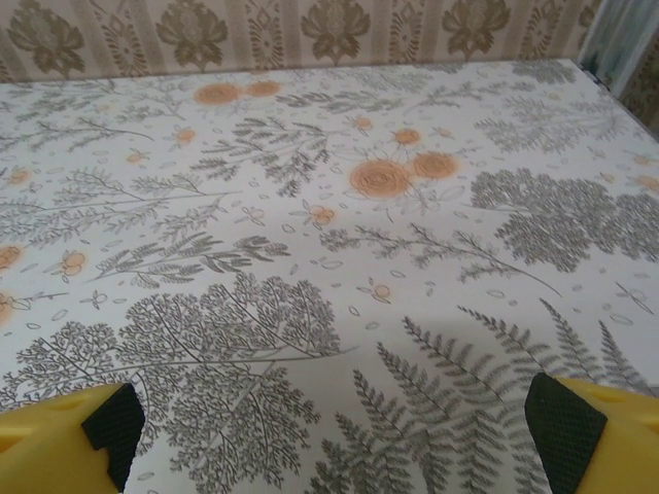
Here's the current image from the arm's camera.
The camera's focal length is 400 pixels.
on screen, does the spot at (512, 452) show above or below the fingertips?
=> Below.
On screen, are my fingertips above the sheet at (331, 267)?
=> No.
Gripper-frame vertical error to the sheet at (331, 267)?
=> Down: 3.3 cm.
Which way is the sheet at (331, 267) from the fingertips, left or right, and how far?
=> Left: 0.1 cm.
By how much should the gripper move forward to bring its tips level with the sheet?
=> Roughly 12.8 cm.
